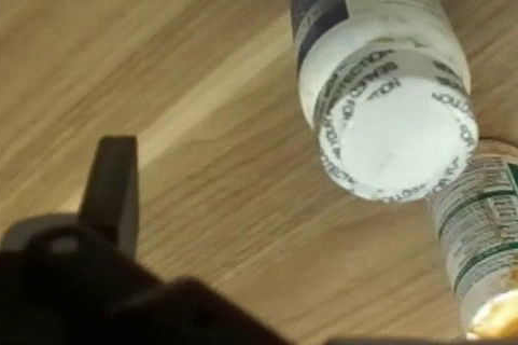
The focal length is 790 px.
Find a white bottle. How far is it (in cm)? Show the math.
Position in the image: (378, 50)
Edges: (298, 80), (463, 55)
Span in pixels = √((463 - 298)² + (80 - 55)²) = 167 px
Physical span ≈ 4.3 cm
Depth = focal length · physical span / span in pixels = 790 · 4.3 / 167 = 20.3 cm
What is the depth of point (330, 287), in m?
0.341
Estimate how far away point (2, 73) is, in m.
0.292
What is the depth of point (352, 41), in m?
0.204
